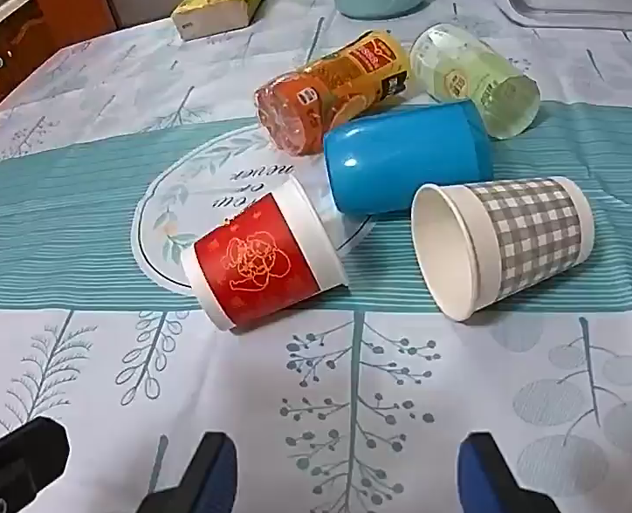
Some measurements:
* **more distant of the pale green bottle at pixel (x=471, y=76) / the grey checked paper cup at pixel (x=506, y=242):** pale green bottle
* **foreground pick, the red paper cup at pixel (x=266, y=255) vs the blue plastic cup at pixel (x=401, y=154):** red paper cup
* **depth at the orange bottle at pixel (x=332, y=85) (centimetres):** 39.7
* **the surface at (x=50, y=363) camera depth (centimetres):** 32.5
